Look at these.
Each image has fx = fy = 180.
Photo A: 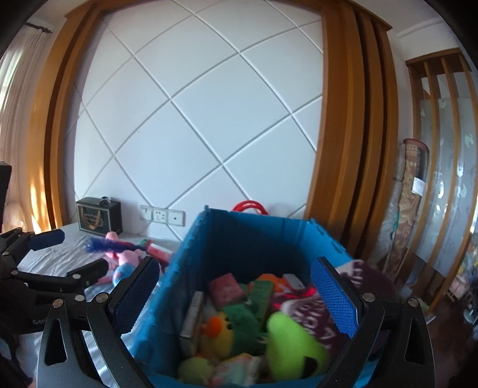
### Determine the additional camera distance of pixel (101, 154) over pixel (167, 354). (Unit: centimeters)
61.8 centimeters

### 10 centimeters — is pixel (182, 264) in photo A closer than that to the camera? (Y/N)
N

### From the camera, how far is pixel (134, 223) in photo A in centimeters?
90.1 centimeters

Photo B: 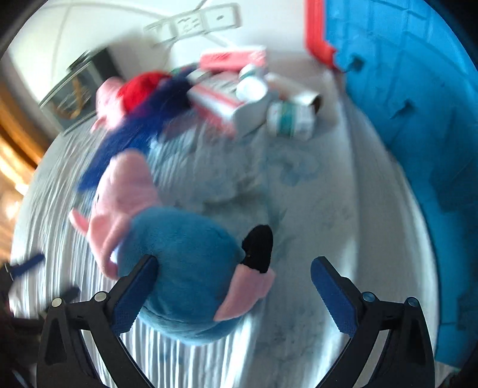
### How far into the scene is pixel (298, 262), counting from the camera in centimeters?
16.0 centimeters

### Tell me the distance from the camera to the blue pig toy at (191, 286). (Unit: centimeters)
9.8 centimeters

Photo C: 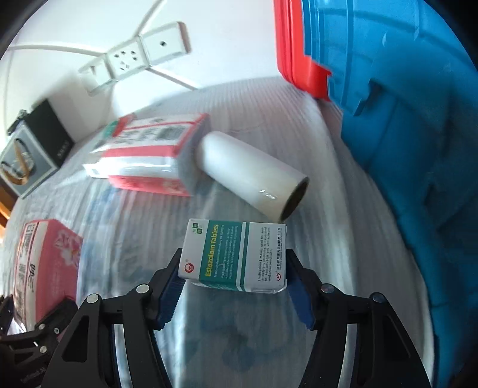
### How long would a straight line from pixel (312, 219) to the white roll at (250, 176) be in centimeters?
6.4 centimeters

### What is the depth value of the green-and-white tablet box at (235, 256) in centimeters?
9.1 centimeters

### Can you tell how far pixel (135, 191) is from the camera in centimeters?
19.7 centimeters

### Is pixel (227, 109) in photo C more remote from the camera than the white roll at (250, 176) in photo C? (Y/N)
Y

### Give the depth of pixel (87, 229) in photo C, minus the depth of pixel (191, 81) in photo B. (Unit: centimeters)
-5.6 centimeters

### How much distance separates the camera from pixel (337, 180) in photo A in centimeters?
75.5 centimeters

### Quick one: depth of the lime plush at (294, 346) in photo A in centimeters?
17.5 centimeters

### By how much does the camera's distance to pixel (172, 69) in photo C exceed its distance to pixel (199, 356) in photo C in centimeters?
20.8 centimeters

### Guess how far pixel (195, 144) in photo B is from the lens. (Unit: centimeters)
24.4 centimeters

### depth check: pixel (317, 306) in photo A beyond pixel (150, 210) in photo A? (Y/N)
N

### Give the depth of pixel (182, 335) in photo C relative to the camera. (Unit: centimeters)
10.8 centimeters

